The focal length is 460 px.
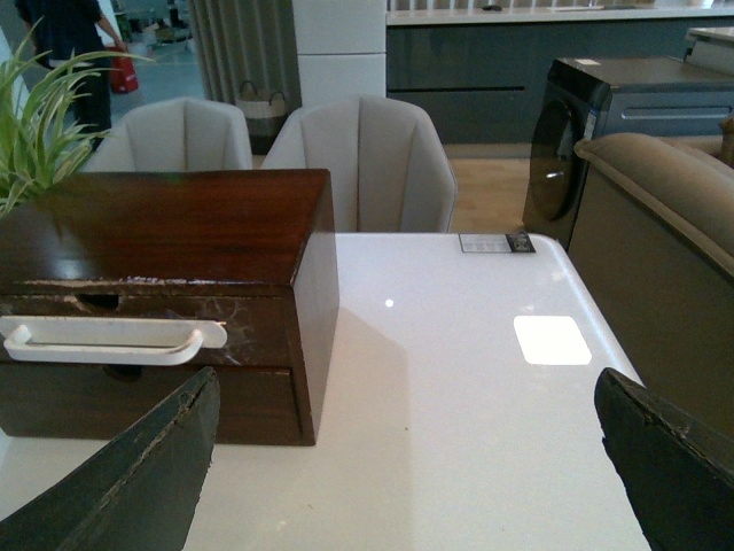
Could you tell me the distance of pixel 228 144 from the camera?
1.148 meters

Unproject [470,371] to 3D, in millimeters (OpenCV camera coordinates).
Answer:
(134, 117, 591)

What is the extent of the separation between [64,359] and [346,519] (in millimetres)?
288

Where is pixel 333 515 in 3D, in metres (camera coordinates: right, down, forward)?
(-0.032, 0.222, 0.430)

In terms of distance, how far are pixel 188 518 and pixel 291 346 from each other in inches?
12.42

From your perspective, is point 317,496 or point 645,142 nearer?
point 317,496

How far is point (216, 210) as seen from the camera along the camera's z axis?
48.4 centimetres

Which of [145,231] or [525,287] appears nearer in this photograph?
[145,231]

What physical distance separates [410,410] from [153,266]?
321mm

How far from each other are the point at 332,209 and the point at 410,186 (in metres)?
0.613

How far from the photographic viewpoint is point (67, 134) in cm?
71.7

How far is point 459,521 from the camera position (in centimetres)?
42.5

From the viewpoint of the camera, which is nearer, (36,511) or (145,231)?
(36,511)

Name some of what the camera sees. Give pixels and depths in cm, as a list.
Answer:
- handle [109, 339]: 39.7 cm

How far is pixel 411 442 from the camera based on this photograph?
19.61 inches

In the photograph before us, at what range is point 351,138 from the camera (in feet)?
3.952

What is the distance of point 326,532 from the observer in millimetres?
417

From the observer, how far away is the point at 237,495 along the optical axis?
44.3 cm
